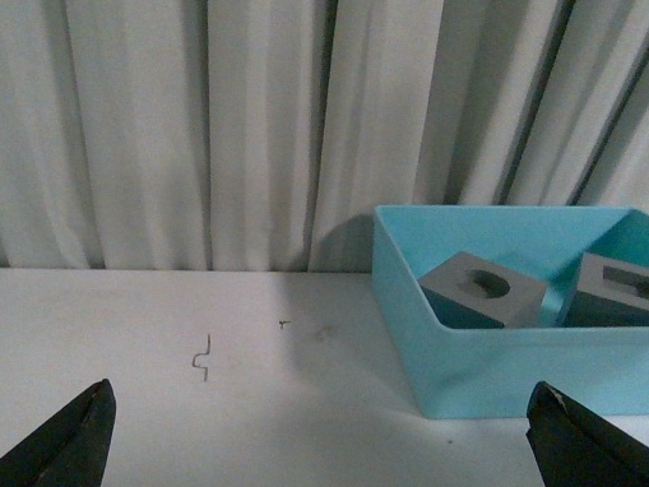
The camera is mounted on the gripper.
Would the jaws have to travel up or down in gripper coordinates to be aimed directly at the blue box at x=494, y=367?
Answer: down
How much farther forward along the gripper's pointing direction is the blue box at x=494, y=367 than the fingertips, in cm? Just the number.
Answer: 23.4
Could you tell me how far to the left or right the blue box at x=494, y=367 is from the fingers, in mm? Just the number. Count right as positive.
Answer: 172
